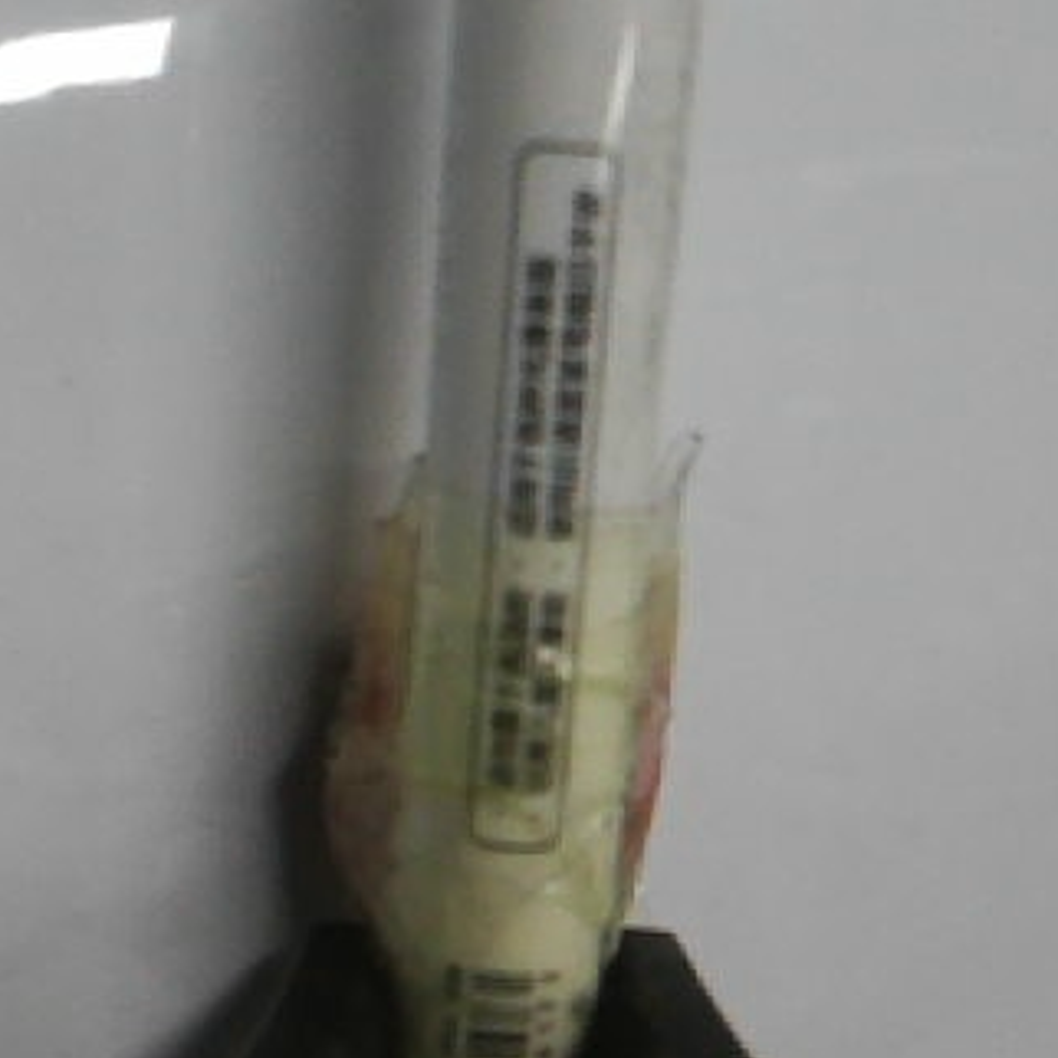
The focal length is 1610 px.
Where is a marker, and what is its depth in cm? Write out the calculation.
Position in the image: (497, 754)
Edges: (367, 624), (666, 668)
Size in the image = sqrt((666 - 367)^2 + (668 - 624)^2) = 302 px
Actual size ≈ 1.9 cm
Distance = focal length * actual size / size in the image = 1610 * 1.9 / 302 = 10.1 cm
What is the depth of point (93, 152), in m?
0.094
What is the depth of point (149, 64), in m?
0.094
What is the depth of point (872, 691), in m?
0.139
